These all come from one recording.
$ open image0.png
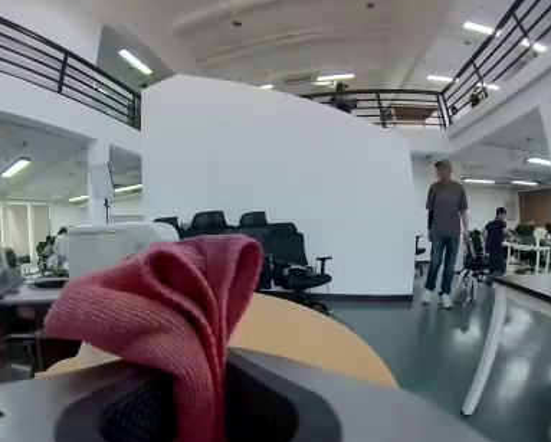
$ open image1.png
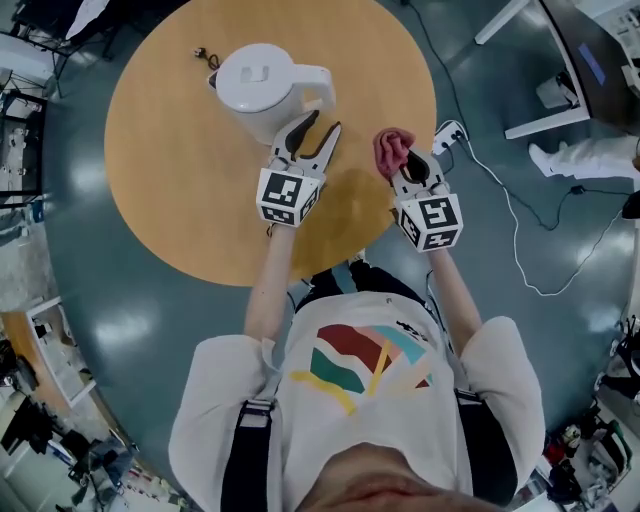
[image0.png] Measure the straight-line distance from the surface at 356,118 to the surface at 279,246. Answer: 2.07 meters
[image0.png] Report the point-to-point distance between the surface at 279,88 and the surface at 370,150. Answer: 5.74 meters
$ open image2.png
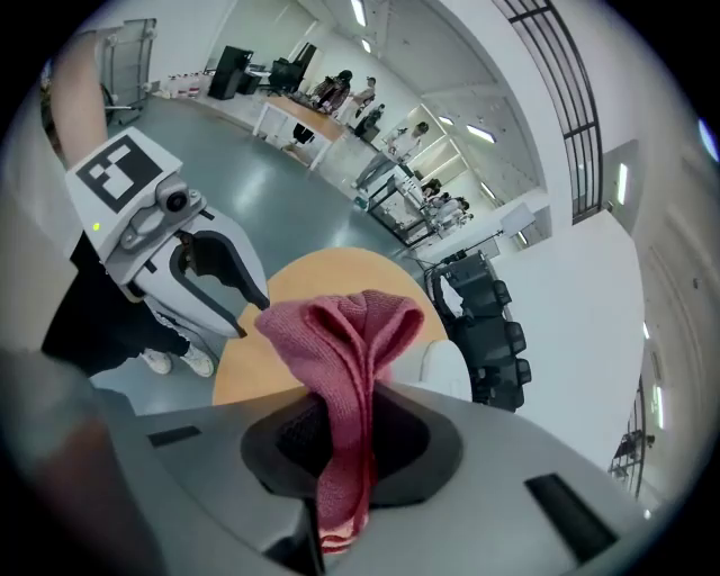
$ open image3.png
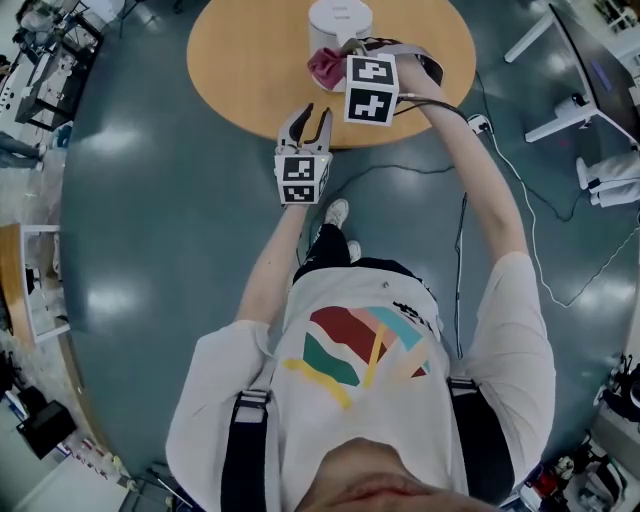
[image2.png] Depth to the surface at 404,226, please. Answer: 2.92 meters
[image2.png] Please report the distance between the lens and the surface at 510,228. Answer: 1.60 meters
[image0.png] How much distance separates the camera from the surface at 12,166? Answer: 1.94 meters
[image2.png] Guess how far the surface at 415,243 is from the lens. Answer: 2.80 meters
